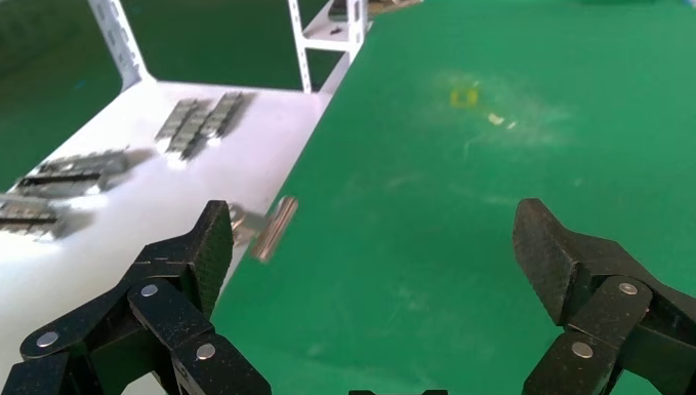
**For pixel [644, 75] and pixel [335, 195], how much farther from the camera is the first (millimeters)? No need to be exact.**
about 123 mm

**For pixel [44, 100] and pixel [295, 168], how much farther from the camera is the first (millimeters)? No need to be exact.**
about 2415 mm

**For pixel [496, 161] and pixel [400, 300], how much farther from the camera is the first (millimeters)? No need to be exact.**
about 112 mm

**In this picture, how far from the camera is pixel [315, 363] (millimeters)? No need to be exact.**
about 321 mm

